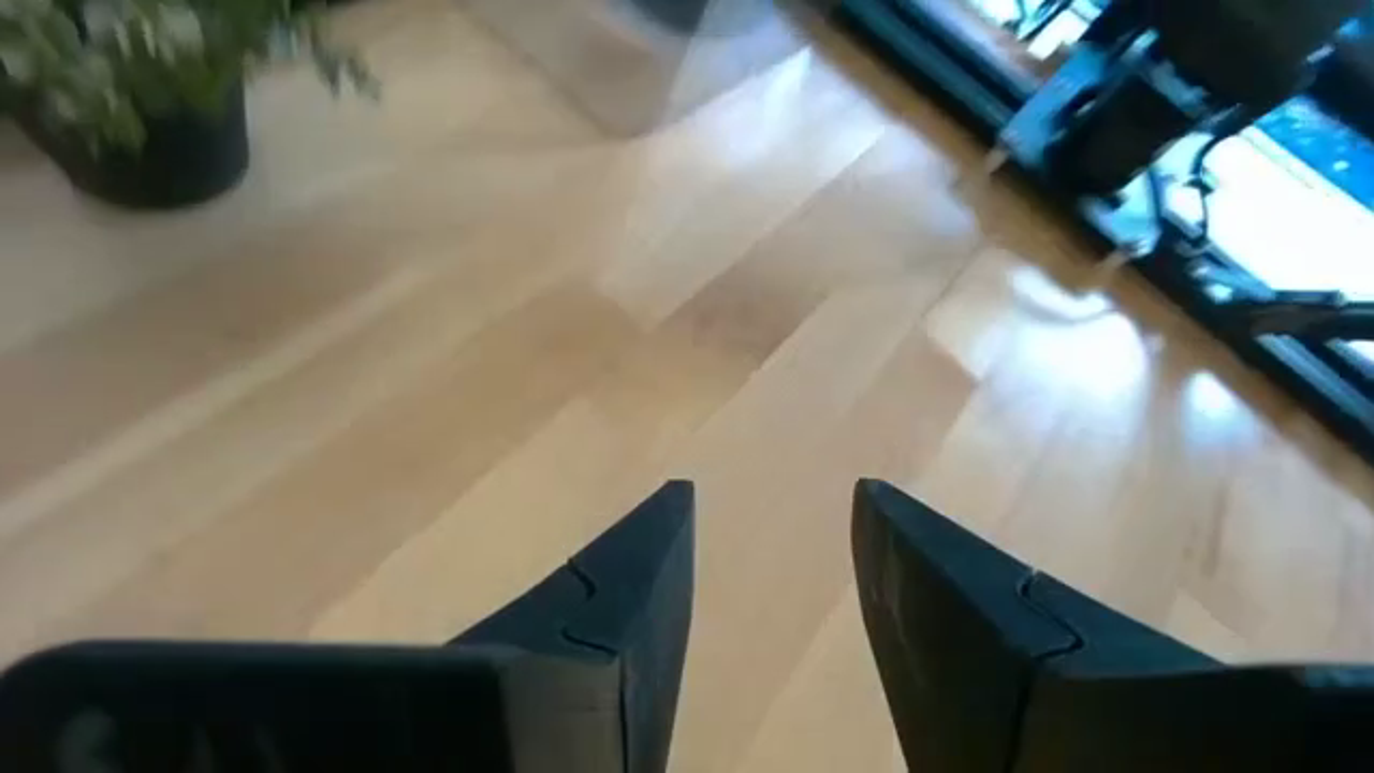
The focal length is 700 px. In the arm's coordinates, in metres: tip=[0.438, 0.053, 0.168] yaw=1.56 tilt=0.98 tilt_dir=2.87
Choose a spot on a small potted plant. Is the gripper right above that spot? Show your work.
Small potted plant: pixel (125, 71)
Going straight down, the gripper lands at: (551, 693)
Error right in the image ~ -0.138 m
Error up in the image ~ 0.108 m
Image right, in the arm's axes = (cos(yaw), sin(yaw)) = (cos(1.56), sin(1.56)) = (0.011, 1.000)
Image up, in the arm's axes = (-sin(yaw), cos(yaw)) = (-1.000, 0.011)
Move = error right * image right + error up * image up = -0.138 * (0.011, 1.000) + 0.108 * (-1.000, 0.011) = (-0.110, -0.137) m
Goal = tip + move = (0.438, 0.053) + (-0.110, -0.137) = (0.328, -0.084) m
Length of the move = sqrt((-0.110)**2 + (-0.137)**2) = 0.176 m
Lined up (within 0.02 m)? 0.176 >= 0.02, so no
